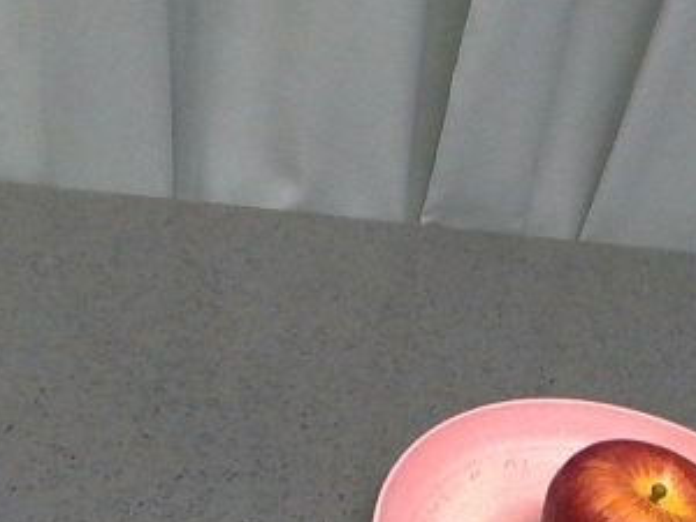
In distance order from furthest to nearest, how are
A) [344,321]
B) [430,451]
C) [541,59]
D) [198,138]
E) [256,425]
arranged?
[198,138] → [541,59] → [344,321] → [256,425] → [430,451]

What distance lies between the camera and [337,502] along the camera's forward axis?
478 mm

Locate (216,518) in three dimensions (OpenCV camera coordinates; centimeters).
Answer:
(-6.7, 13.0, 45.9)

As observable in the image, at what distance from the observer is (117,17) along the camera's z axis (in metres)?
0.681

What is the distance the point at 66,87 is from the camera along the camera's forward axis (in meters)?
0.713

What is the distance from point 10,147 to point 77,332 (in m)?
0.236

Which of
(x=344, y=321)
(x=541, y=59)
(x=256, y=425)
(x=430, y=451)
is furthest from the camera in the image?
(x=541, y=59)

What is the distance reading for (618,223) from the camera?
0.737m

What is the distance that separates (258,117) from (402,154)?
11.5cm

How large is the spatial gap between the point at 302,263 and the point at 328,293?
0.042 metres

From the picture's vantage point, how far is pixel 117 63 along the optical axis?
69.9cm

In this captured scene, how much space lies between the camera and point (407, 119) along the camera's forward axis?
28.04 inches

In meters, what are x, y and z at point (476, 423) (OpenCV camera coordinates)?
(0.068, 0.088, 0.501)

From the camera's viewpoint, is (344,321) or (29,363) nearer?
(29,363)

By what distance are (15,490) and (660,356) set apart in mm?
415

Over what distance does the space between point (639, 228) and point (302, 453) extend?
365mm

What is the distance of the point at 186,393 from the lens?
0.543m

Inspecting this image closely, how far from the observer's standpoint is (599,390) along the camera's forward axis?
0.585m

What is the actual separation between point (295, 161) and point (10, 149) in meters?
0.235

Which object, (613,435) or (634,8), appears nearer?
(613,435)

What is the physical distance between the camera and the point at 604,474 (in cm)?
40.4

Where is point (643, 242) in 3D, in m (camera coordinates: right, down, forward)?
(0.231, -0.014, 0.747)

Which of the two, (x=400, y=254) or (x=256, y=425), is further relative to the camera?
(x=400, y=254)
